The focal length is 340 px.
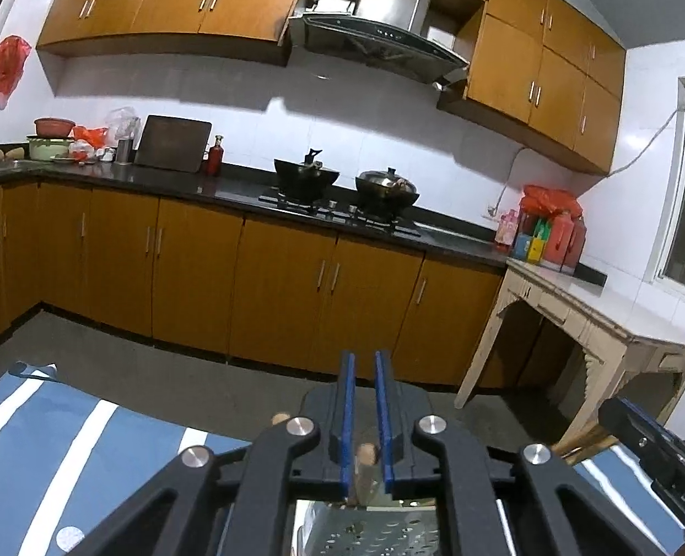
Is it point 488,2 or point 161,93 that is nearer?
point 488,2

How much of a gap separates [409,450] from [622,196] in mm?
2226

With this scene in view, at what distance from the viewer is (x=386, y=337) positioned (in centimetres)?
153.1

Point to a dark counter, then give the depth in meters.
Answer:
(172, 183), 1.334 meters

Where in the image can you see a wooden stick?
(365, 461)

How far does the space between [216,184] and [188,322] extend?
66.0 centimetres

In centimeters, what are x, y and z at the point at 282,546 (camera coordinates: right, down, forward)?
(-1.1, 4.6, 4.4)

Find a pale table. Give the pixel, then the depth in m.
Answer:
[613, 321], 0.758 m

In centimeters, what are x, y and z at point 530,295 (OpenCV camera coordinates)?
(75.4, 7.3, 121.3)

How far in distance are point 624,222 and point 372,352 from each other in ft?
5.390

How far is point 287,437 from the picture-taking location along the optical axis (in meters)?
0.071

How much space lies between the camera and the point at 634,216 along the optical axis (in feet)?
4.503

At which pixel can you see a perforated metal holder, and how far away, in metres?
(365, 546), 0.219 metres

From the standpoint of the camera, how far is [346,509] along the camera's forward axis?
0.189 m

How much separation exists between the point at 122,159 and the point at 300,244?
1252 mm

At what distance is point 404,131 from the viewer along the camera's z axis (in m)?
1.776

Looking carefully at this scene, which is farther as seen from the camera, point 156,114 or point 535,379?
point 535,379

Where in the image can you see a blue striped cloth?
(34, 469)

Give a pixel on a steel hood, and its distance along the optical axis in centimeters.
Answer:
(387, 29), 118.0 centimeters

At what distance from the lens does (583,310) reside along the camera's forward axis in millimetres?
898

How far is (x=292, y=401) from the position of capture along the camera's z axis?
139.2 centimetres

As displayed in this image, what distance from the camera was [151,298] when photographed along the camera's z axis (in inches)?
53.62

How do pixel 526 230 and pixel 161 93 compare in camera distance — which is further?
pixel 526 230
